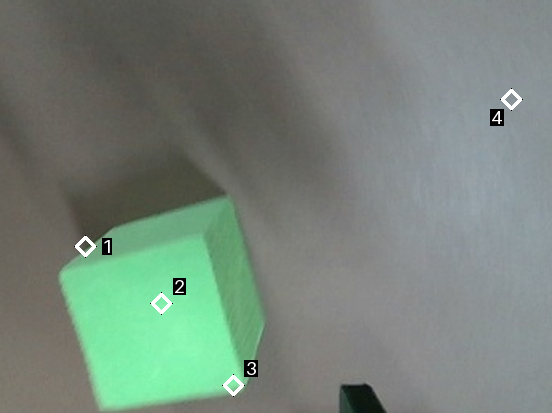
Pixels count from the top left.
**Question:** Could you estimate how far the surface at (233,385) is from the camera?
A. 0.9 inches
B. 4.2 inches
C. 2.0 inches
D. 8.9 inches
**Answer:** D

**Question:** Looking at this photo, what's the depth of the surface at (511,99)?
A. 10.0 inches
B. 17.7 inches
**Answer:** A

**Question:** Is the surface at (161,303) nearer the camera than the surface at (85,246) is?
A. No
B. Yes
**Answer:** B

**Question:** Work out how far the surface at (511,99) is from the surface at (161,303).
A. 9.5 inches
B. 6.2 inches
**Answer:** B

